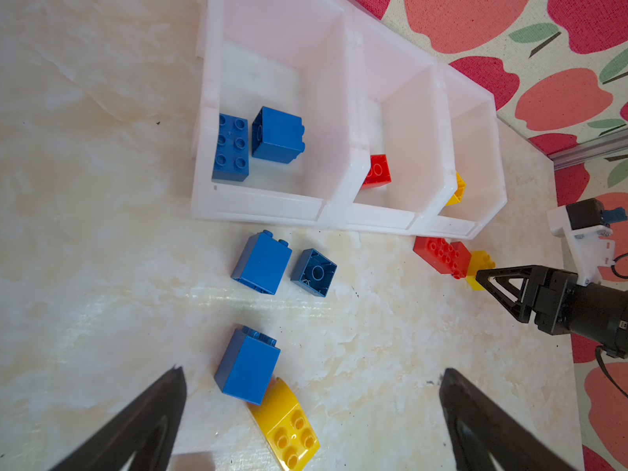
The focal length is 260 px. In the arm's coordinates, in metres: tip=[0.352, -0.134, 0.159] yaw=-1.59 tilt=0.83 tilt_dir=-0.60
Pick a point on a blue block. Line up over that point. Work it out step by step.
Blue block: at (247, 367)
Spot straight below the gripper: (222, 327)
Gap right in the picture ≈ 0.012 m
Gap up in the picture ≈ -0.024 m
Picture right, in the arm's axes = (cos(yaw), sin(yaw)) = (cos(-1.59), sin(-1.59)) = (-0.019, -1.000)
Picture up, in the arm's axes = (-sin(yaw), cos(yaw)) = (1.000, -0.019)
Move = gap right · picture right + gap up · picture up = 0.012 · (-0.019, -1.000) + (-0.024) · (1.000, -0.019) = (-0.024, -0.012) m
Goal = tip + move = (0.352, -0.134) + (-0.024, -0.012) = (0.328, -0.146) m
Length of the move = √((-0.024)² + (-0.012)²) = 0.027 m
Lined up already (within 0.02 m)? 0.027 ≥ 0.02, so no
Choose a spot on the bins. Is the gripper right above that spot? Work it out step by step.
Bins: at (355, 82)
Spot straight below the gripper: (222, 327)
Gap right in the picture ≈ 0.078 m
Gap up in the picture ≈ 0.189 m
Picture right, in the arm's axes = (cos(yaw), sin(yaw)) = (cos(-1.59), sin(-1.59)) = (-0.019, -1.000)
Picture up, in the arm's axes = (-sin(yaw), cos(yaw)) = (1.000, -0.019)
Move = gap right · picture right + gap up · picture up = 0.078 · (-0.019, -1.000) + 0.189 · (1.000, -0.019) = (0.188, -0.082) m
Goal = tip + move = (0.352, -0.134) + (0.188, -0.082) = (0.540, -0.216) m
Length of the move = √(0.188² + (-0.082)²) = 0.205 m
Lined up (within 0.02 m)? 0.205 ≥ 0.02, so no
